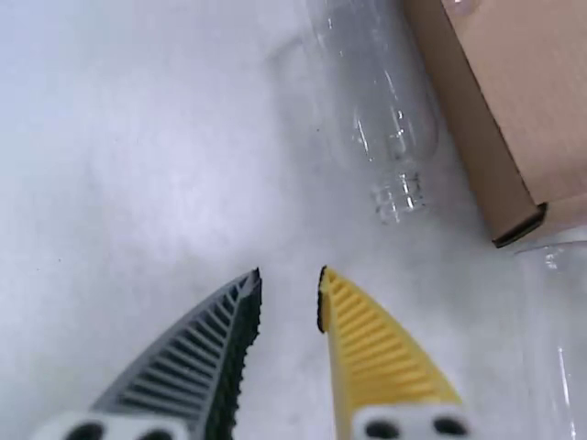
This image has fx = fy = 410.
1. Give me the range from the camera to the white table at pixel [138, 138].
around 22 cm
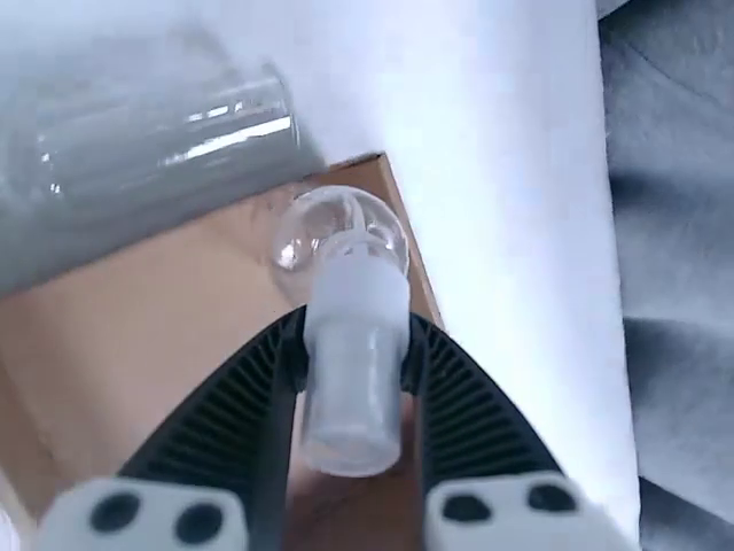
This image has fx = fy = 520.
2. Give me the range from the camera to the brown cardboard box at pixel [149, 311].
around 21 cm
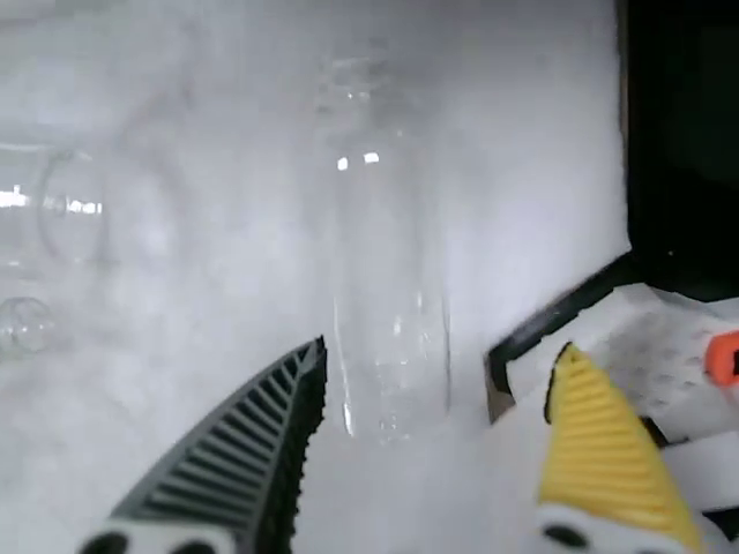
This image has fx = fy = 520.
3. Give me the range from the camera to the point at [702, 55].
around 15 cm
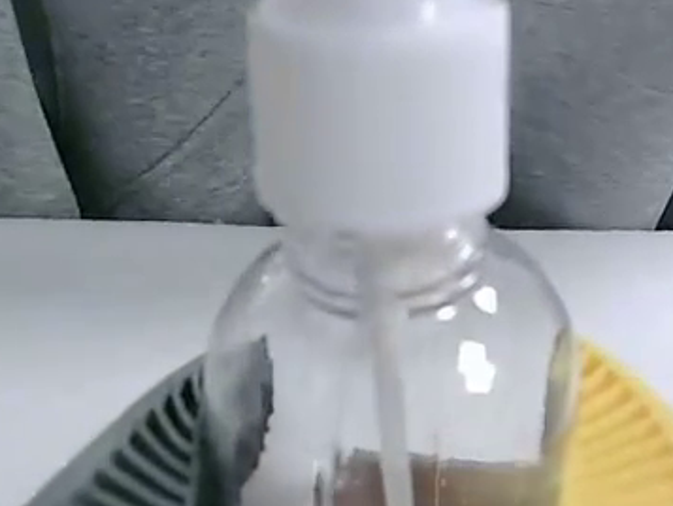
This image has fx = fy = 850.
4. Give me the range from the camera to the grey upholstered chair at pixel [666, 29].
around 39 cm
